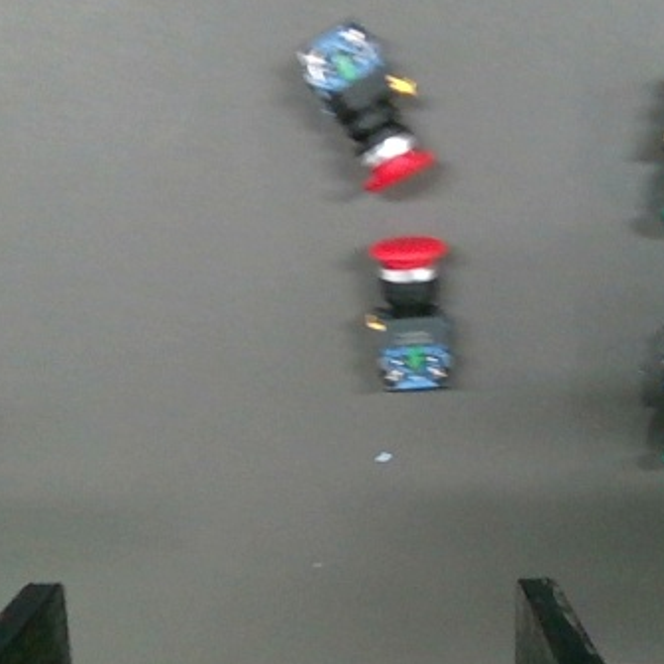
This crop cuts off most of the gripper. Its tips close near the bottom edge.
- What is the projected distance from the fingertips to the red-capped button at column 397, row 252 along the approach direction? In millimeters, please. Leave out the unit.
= 231
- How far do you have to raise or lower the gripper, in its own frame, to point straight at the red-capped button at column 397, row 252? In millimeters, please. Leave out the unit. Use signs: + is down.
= -87
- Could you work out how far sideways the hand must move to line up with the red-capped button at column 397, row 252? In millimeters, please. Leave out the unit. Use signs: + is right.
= 37
